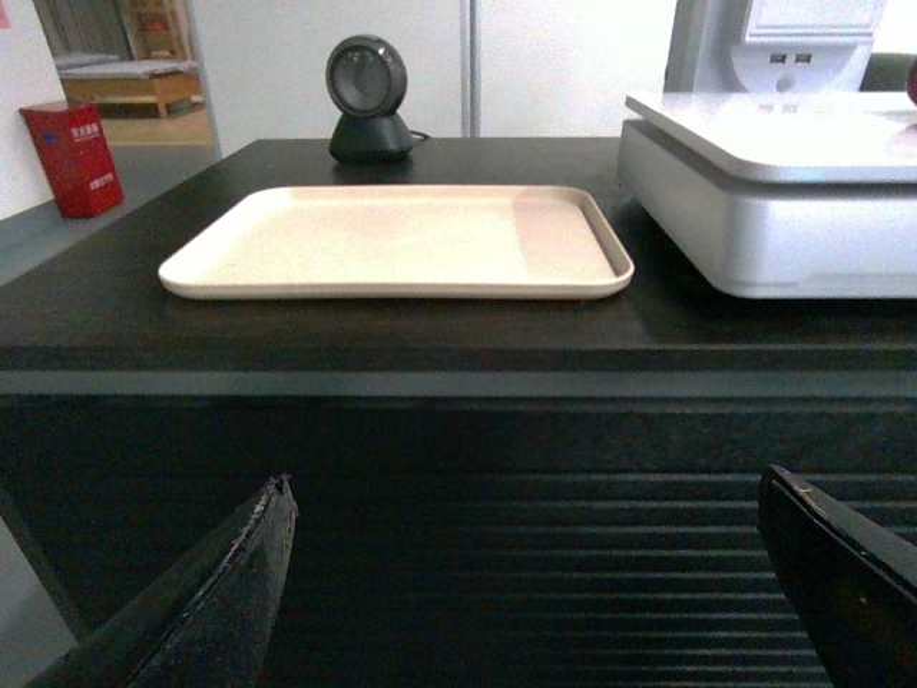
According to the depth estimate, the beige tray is 44.5 cm from the camera.
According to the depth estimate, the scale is 29.0 cm from the camera.
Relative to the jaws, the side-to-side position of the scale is 15.1 cm to the right.
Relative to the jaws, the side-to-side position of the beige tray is 14.2 cm to the left.
